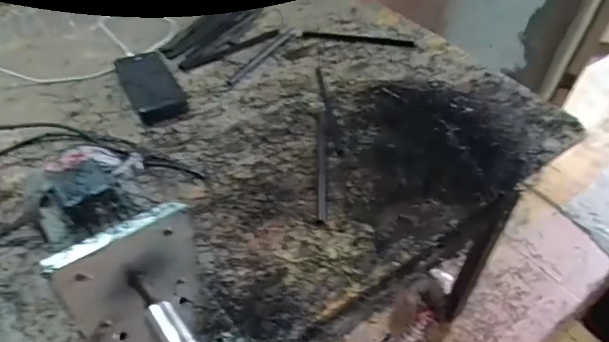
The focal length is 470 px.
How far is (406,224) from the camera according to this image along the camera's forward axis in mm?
557

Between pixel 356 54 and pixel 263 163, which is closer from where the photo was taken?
pixel 263 163

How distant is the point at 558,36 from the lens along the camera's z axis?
4.981ft

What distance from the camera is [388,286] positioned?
0.506 meters

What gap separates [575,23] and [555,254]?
0.764 m

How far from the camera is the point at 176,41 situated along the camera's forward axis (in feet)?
2.689

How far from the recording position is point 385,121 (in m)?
0.693

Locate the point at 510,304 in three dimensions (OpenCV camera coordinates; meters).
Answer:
(0.609, 0.394, 1.376)

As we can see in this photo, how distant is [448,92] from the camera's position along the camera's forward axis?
678 millimetres

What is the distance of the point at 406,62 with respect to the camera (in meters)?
0.826

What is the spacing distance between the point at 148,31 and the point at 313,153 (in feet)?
1.384

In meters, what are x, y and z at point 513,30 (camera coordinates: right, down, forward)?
(0.699, -0.471, 1.562)

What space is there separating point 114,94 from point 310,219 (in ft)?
1.236

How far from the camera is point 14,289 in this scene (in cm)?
46.5

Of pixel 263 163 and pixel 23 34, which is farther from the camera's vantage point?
pixel 23 34

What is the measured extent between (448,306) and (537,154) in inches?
12.42

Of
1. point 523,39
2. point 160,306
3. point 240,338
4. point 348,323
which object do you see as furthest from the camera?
point 523,39

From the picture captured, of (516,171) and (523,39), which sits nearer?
(516,171)

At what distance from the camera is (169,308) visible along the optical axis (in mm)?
383

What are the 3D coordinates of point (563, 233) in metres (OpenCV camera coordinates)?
(0.900, 0.218, 1.625)

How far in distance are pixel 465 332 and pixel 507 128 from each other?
32.42 inches

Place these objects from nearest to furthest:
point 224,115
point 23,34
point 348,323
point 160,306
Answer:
point 160,306 < point 348,323 < point 224,115 < point 23,34

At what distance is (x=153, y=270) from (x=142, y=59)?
42.8 cm
